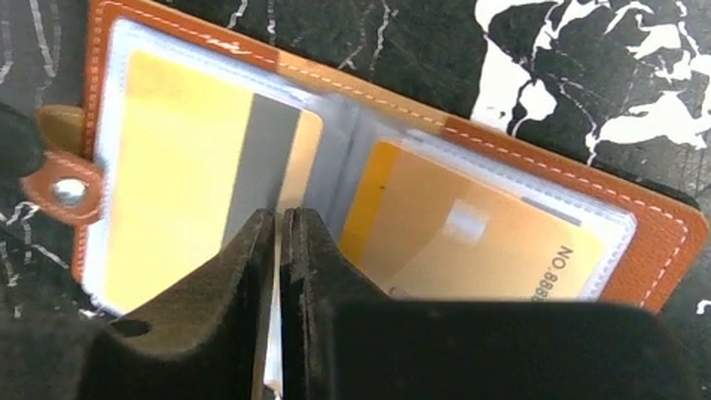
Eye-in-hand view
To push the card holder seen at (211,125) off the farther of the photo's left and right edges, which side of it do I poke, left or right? left
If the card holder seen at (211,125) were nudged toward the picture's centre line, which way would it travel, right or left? right
